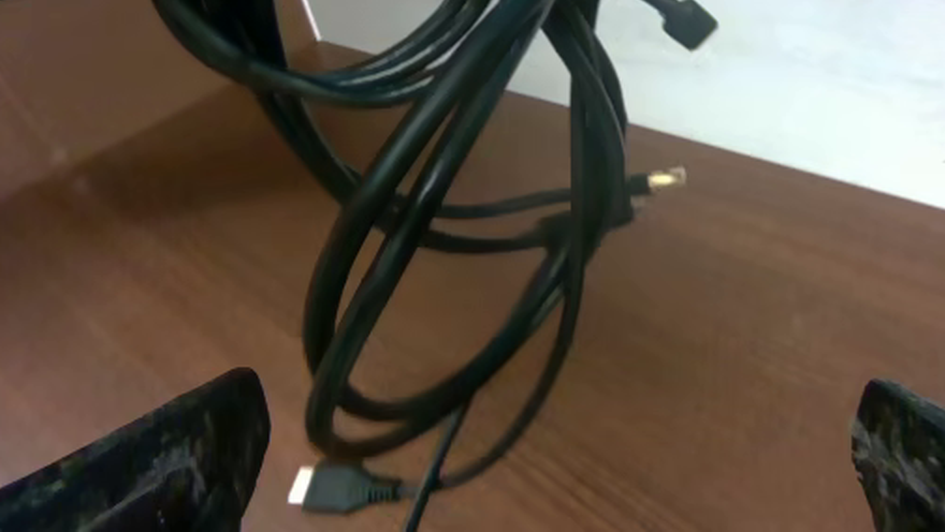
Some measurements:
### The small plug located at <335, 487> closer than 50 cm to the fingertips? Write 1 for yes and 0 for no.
1

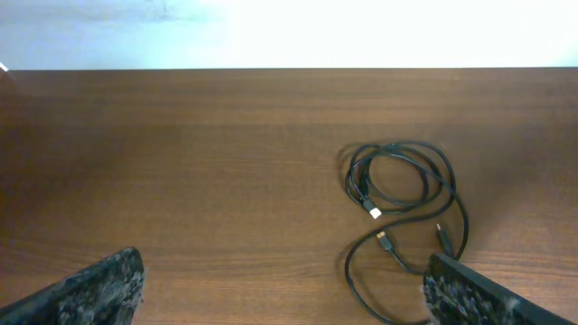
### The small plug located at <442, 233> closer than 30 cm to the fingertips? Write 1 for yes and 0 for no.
0

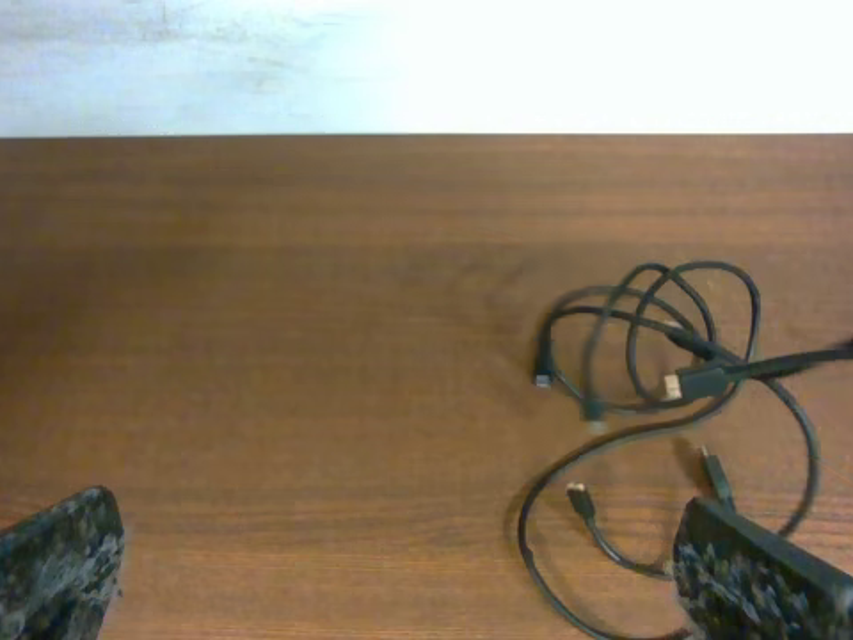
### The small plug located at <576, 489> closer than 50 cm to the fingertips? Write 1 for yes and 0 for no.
1

